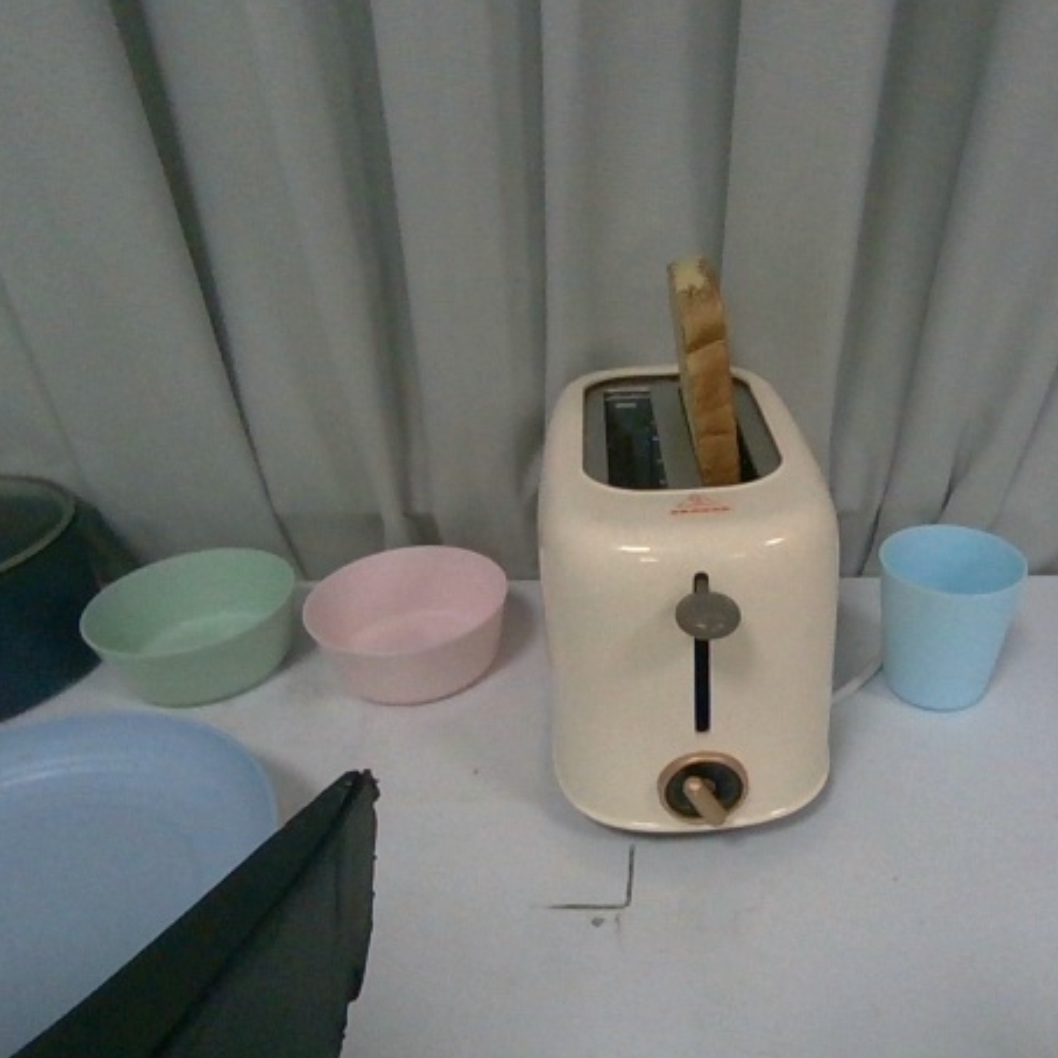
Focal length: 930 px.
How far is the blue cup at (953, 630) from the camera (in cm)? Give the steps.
True span: about 10.4 cm
Edge pixels: (953, 525), (953, 709)
Apparent span = 709 - 525 = 184 px
Depth = focal length * true span / apparent span = 930 * 10.4 / 184 = 52.6 cm
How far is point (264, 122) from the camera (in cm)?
48.5
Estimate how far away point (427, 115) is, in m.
0.46
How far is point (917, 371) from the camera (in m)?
0.54
